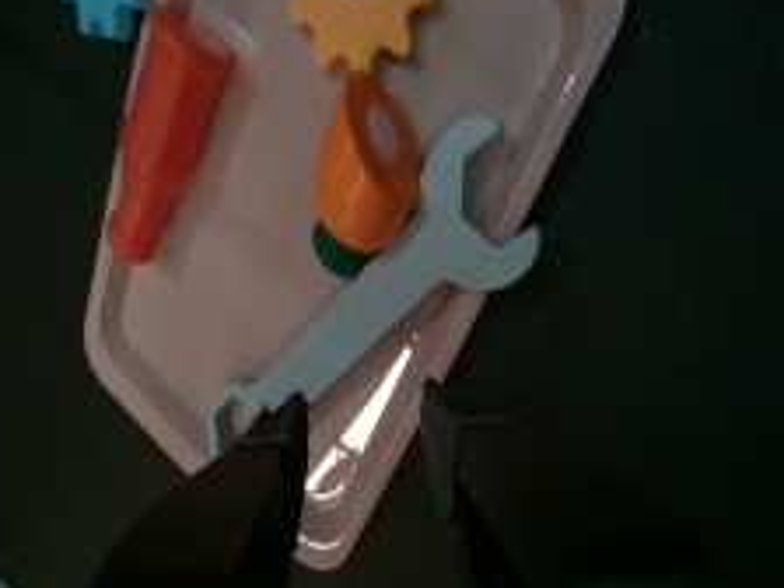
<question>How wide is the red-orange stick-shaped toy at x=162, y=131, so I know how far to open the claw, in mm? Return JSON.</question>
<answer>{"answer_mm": 31}</answer>
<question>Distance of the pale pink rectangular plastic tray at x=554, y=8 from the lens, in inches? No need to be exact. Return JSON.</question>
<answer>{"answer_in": 7}</answer>
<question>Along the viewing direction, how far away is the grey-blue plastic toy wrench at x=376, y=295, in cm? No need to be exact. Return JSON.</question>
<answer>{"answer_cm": 21}</answer>
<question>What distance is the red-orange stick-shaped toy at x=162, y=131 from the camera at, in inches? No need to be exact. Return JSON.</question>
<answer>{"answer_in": 8}</answer>
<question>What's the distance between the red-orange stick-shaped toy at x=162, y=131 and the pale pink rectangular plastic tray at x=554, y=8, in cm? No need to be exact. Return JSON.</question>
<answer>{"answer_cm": 14}</answer>
